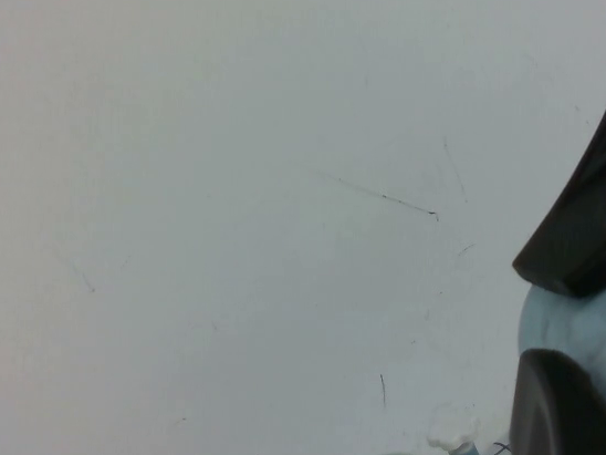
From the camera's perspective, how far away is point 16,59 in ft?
1.143

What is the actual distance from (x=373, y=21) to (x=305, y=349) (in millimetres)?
206

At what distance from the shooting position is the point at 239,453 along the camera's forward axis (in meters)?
0.422

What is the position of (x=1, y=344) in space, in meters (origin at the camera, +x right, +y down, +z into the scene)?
(-0.157, 0.061, 0.358)

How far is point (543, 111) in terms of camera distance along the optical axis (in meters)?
0.416

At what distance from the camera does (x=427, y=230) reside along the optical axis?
420 mm

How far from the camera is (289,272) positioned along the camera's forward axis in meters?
0.419

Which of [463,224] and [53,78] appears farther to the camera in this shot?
[463,224]

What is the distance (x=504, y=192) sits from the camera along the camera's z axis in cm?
42.4

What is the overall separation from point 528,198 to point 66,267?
280 mm

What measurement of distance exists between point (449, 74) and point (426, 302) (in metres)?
0.144

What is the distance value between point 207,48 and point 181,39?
0.57 inches

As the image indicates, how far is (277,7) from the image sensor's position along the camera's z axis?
386 millimetres

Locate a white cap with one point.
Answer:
[452, 444]

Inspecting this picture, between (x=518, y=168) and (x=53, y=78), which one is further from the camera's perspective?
(x=518, y=168)

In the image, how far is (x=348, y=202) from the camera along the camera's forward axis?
1.343 ft

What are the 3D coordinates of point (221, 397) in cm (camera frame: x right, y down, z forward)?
(-5.0, 10.4, 41.3)
